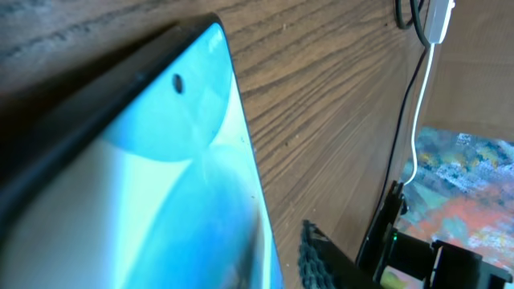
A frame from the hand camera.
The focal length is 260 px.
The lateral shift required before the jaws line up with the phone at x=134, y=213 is 2.9 centimetres left.
